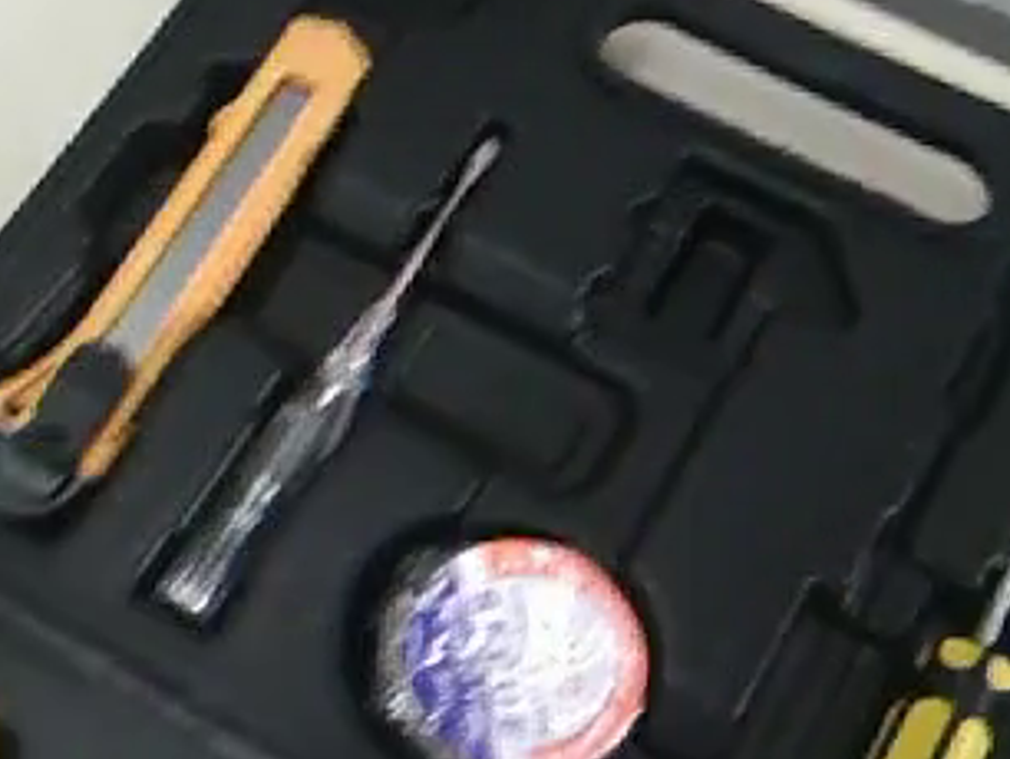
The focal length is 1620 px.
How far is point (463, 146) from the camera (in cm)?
35.6
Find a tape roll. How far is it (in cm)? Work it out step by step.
Location: (513, 661)
Opposite edges: (414, 748), (609, 574)
Apparent size = √((609 − 414)² + (748 − 574)²) = 261 px
Actual size ≈ 4.9 cm
Distance from the camera = focal length × actual size / apparent size = 1620 × 4.9 / 261 = 30.4 cm
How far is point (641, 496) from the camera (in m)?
0.328
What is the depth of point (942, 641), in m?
0.318
